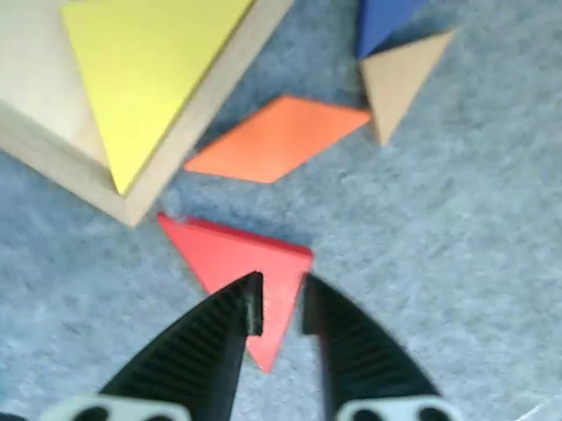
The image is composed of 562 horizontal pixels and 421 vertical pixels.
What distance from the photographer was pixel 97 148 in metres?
0.157

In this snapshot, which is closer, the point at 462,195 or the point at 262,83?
the point at 262,83

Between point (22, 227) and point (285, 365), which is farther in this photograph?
point (285, 365)

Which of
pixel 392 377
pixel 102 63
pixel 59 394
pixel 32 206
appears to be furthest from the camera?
pixel 59 394

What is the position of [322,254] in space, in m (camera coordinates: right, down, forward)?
(0.015, 0.020, 0.182)

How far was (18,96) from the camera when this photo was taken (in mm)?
148

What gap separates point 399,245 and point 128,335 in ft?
0.447

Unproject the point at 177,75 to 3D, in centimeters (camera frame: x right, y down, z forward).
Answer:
(-4.1, -4.9, 14.3)

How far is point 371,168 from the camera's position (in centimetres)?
16.8

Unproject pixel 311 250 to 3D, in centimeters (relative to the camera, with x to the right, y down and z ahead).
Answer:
(0.9, 1.8, 17.8)

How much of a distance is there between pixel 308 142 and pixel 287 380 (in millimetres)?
127

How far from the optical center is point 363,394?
0.082 m

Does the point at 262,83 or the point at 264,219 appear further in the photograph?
the point at 264,219

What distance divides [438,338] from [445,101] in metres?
0.117

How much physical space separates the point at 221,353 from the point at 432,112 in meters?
0.123

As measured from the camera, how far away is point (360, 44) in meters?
0.142

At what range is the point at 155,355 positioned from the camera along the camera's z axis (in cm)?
8.7

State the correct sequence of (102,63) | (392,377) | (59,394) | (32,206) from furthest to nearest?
1. (59,394)
2. (32,206)
3. (102,63)
4. (392,377)

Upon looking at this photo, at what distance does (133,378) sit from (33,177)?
11.9 centimetres

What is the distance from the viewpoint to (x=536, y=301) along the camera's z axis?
0.646 feet

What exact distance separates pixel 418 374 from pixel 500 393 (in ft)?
0.558

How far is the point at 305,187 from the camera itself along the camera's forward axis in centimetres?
17.0

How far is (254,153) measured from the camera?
0.507ft
